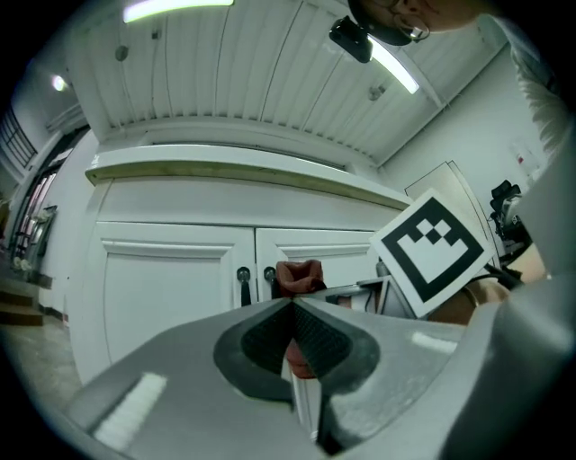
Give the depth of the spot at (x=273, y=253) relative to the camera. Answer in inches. ~8.1 inches
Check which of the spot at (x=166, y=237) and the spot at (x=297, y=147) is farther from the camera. The spot at (x=297, y=147)
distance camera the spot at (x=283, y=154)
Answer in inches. ~81.5 inches
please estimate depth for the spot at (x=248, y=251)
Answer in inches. ~7.7 inches
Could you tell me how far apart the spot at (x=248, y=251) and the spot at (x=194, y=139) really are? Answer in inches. ~95.1 inches
